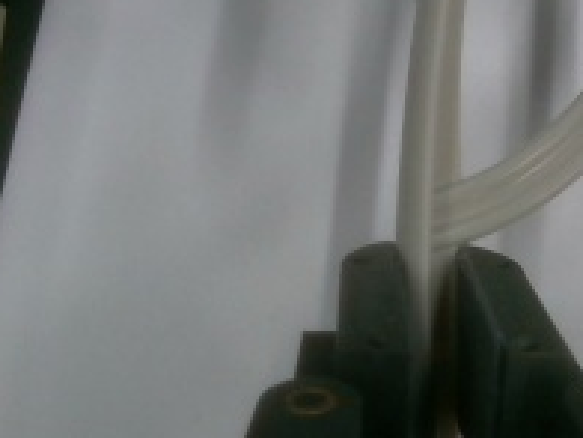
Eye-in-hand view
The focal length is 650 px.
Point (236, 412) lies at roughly 14.0 centimeters from the camera.
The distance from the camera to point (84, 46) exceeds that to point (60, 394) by 2.3 centimeters.
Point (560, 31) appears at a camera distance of 15.2 centimeters.
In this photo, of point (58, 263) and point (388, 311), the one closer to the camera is point (388, 311).
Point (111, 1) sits 17.3 centimeters from the camera.
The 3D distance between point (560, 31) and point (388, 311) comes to 10.3 centimeters.
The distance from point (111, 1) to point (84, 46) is 1.4 centimeters.
